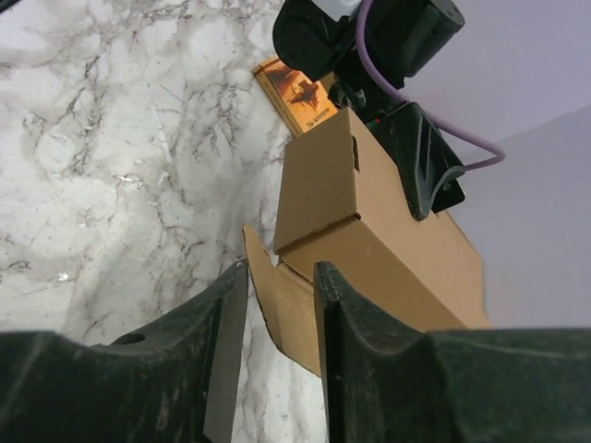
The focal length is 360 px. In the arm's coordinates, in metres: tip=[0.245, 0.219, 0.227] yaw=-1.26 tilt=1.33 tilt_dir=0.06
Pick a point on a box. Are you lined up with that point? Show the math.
Box: pixel (343, 214)
Going straight down, the gripper lands at: (258, 272)
Gap right in the picture ≈ 0.025 m
Gap up in the picture ≈ 0.026 m
Picture right, in the arm's axes = (cos(yaw), sin(yaw)) = (cos(-1.26), sin(-1.26)) = (0.306, -0.952)
Picture up, in the arm's axes = (-sin(yaw), cos(yaw)) = (0.952, 0.306)
Move = gap right × picture right + gap up × picture up = 0.025 × (0.306, -0.952) + 0.026 × (0.952, 0.306) = (0.032, -0.016) m
Target = tip + move = (0.245, 0.219) + (0.032, -0.016) = (0.277, 0.203) m
Length of the move = √(0.032² + (-0.016)²) = 0.036 m
Lined up (within 0.02 m)? 0.036 ≥ 0.02, so no
